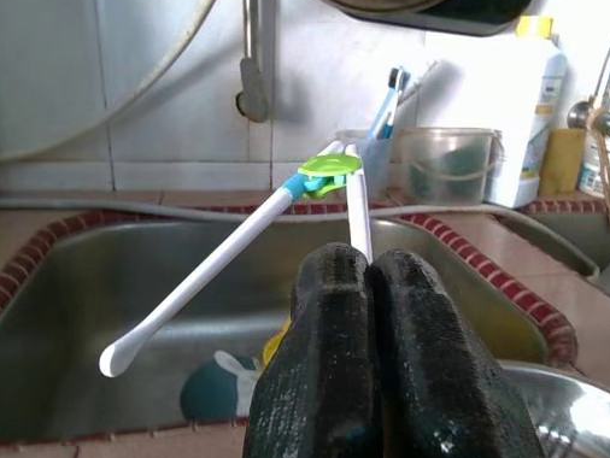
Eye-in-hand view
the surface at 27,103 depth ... 54.9 cm.
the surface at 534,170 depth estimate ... 60.3 cm.
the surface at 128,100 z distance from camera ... 55.6 cm.
